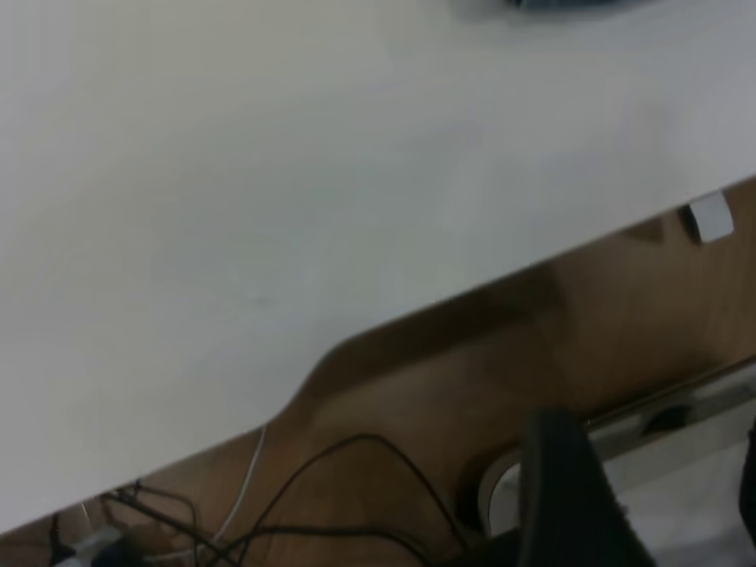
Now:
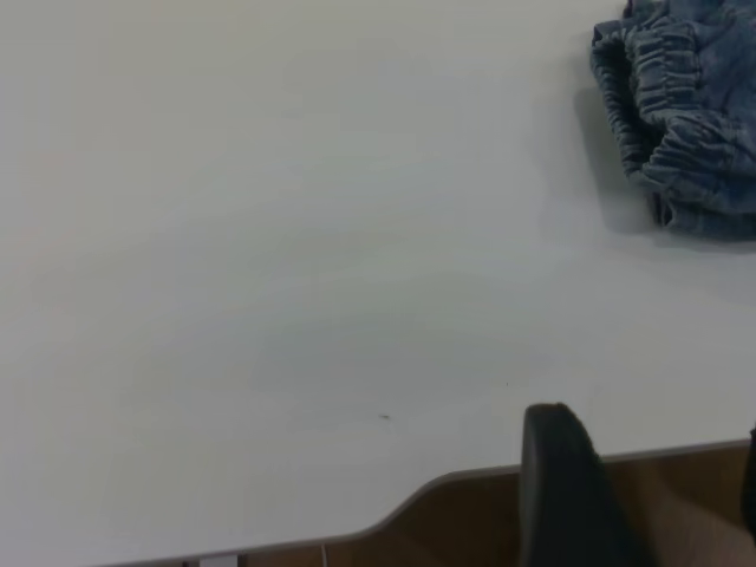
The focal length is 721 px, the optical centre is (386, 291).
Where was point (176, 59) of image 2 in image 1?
out of view
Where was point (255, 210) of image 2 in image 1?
[38, 95]
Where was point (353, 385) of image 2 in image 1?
[218, 280]
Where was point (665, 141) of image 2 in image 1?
out of view
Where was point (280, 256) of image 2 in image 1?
[88, 148]
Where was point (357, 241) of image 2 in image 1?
[173, 108]
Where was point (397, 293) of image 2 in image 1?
[237, 162]
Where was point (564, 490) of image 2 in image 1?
on the gripper
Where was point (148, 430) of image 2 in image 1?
[5, 385]
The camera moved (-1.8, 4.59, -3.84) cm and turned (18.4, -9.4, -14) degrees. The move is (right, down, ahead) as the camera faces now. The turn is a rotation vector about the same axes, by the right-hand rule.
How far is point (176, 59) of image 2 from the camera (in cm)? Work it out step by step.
Match in image 1: out of view, so can't triangulate
Depth ~ 55.0 cm
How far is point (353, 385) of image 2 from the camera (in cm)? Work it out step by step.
Match in image 1: (218, 280)
Lens distortion: small
Corrected for the turn = (218, 280) rotated by (-18.4, 9.4, 14) degrees = (314, 487)
Disparity in y = 487 - 385 = 102 px
Pixels from centre = 487 - 291 = 196 px
Depth = (focal length * move down - pixels from centre * move ahead) / disparity = (721 * 4.59 - 196 * (-3.84)) / 102 = (3309.39 - (-752.64)) / 102 = 4062.03 / 102 = 39.8 cm
